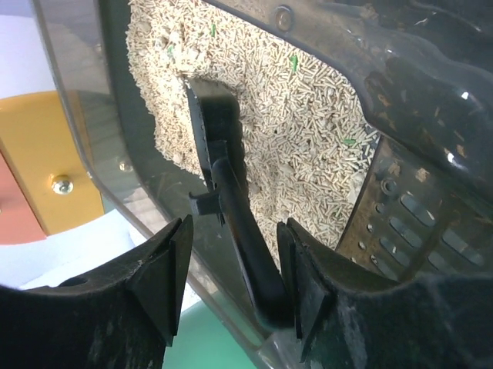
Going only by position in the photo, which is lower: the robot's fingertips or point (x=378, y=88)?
the robot's fingertips
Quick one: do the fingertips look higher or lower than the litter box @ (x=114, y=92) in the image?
lower
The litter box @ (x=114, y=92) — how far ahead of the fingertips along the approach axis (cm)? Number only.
19.6
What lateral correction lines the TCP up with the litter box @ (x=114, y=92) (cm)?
left: 13.3
